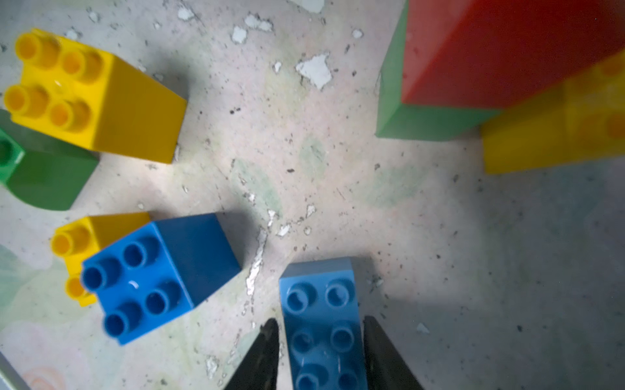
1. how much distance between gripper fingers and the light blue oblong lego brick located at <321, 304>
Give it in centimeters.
roughly 1.6 centimeters
